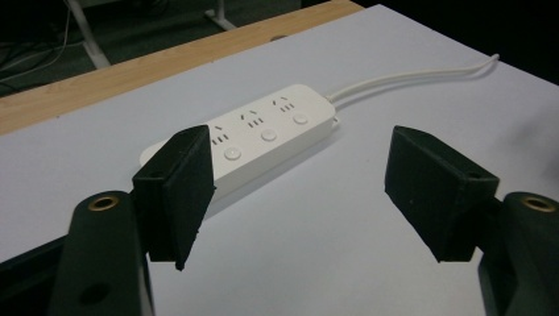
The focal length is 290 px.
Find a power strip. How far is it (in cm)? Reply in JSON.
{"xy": [266, 131], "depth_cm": 28.4}
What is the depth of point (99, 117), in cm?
32.3
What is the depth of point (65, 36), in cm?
162.1
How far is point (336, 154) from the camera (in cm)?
31.7
